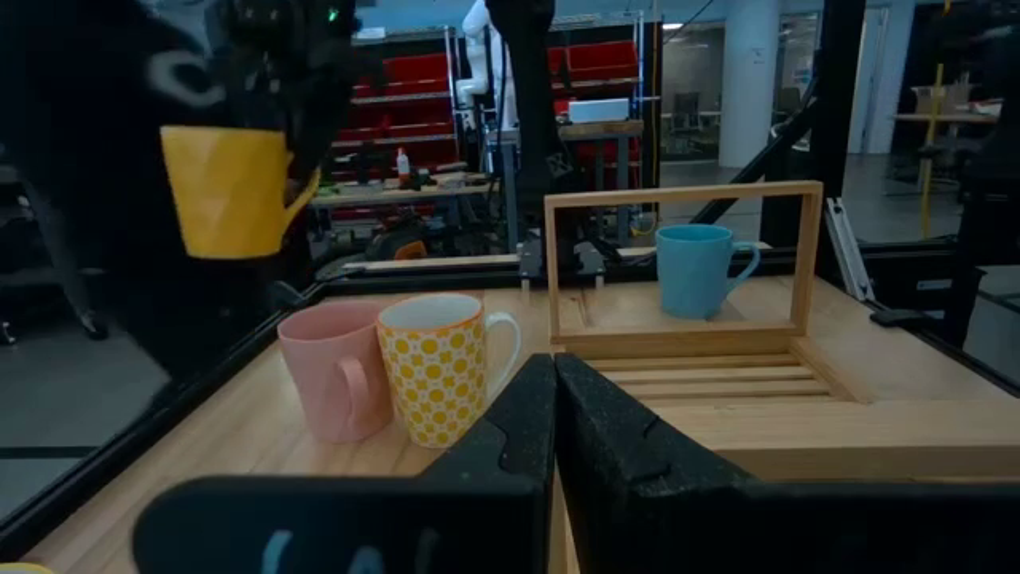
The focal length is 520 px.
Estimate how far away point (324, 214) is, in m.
3.58
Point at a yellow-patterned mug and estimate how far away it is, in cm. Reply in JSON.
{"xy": [451, 351], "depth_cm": 37.6}
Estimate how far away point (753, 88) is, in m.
4.29
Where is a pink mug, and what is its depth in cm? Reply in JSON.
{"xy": [330, 369], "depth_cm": 39.5}
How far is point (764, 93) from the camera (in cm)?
428.5
